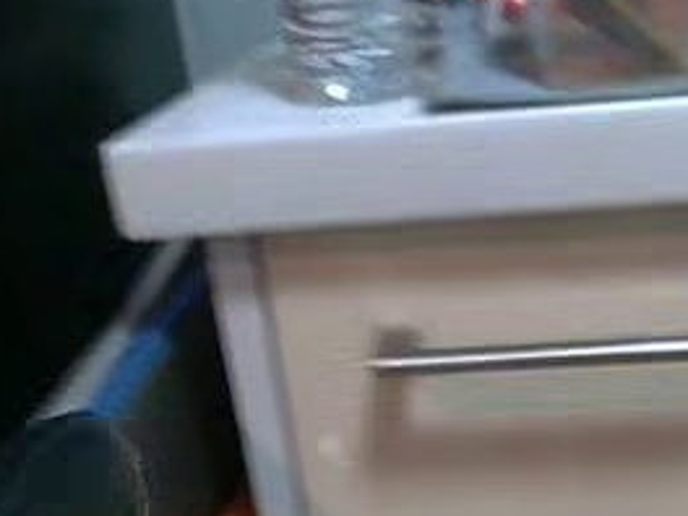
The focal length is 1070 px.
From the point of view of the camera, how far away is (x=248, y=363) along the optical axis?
0.434m

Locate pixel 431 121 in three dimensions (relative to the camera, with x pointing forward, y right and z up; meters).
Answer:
(0.380, 0.031, 0.047)

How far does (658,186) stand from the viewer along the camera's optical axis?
0.371m

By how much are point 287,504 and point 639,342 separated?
0.168 m

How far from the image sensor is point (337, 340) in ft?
1.388

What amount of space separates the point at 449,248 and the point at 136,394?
13.3 cm

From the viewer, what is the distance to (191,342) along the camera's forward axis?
0.473 m

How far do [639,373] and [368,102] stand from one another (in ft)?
0.489

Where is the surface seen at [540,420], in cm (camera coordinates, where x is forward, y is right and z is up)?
(42.1, 8.0, -6.6)

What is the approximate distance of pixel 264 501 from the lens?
0.457 metres

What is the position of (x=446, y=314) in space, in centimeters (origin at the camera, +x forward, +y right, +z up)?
(41.2, 4.0, -2.2)

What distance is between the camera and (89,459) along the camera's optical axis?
8.9 centimetres

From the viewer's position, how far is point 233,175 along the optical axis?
39.6cm

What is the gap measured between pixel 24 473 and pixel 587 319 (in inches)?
13.45

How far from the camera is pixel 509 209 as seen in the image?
382mm

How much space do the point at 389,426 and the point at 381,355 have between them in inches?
1.47

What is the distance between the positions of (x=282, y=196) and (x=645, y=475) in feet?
0.610

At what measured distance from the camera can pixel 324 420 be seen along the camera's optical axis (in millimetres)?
437
